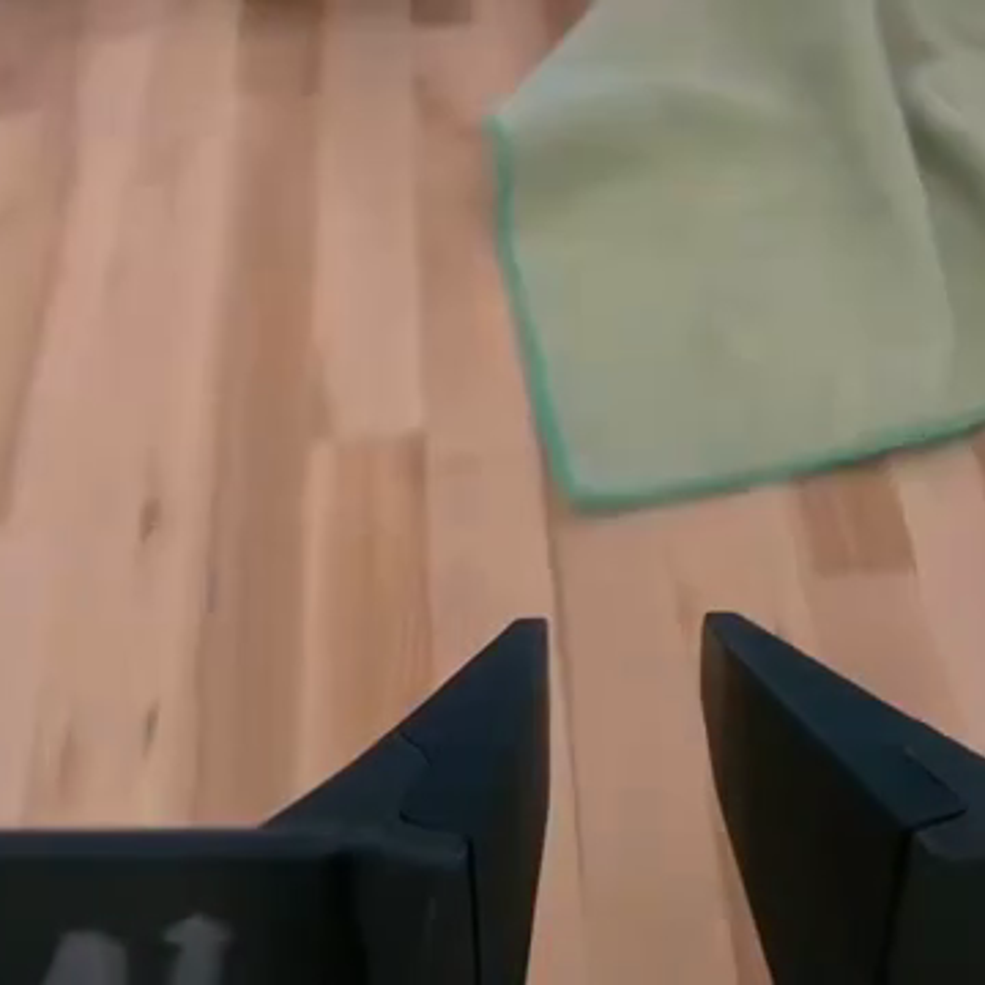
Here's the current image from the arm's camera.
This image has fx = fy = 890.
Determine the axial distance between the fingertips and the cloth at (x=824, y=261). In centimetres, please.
29.9
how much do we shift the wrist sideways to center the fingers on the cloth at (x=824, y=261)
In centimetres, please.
right: 11.2
